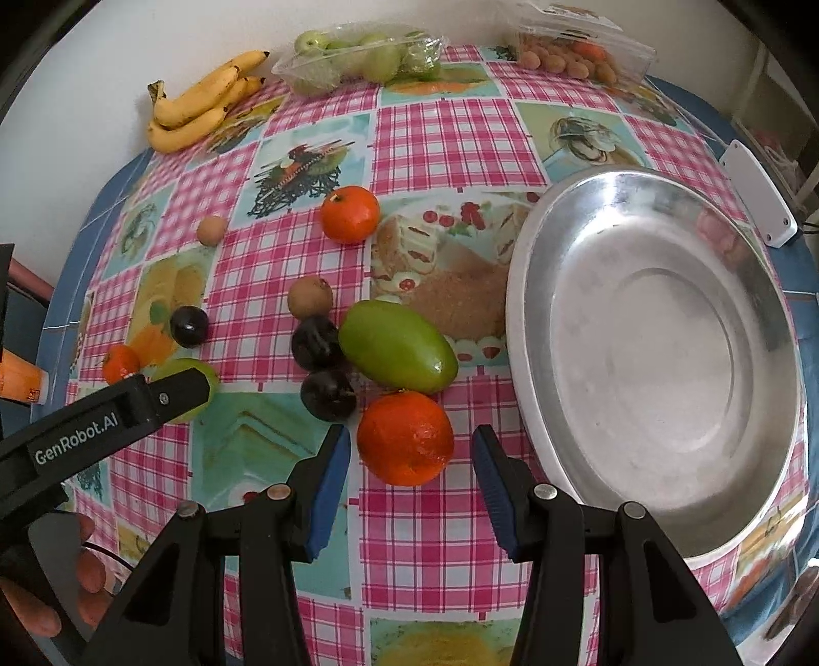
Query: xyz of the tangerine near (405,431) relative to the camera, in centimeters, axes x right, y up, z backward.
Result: (-0.1, -2.8, -10.9)
